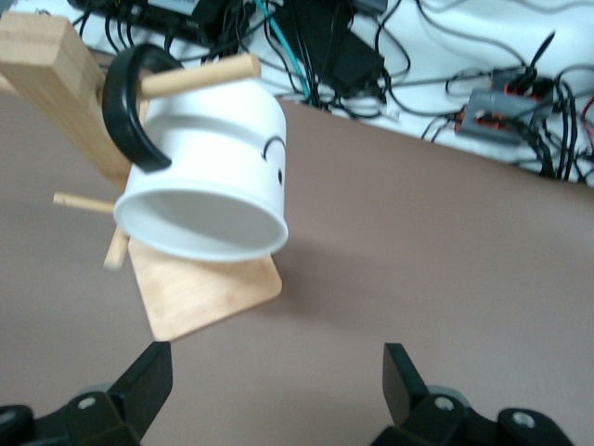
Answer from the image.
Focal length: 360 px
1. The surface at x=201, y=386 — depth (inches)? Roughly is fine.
16 inches
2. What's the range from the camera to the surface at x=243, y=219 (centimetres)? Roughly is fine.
22 centimetres
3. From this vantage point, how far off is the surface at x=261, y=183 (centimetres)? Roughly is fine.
18 centimetres
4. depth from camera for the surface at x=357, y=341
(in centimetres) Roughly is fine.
43 centimetres
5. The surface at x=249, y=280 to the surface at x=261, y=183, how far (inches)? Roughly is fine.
11 inches
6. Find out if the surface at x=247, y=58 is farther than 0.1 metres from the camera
Yes
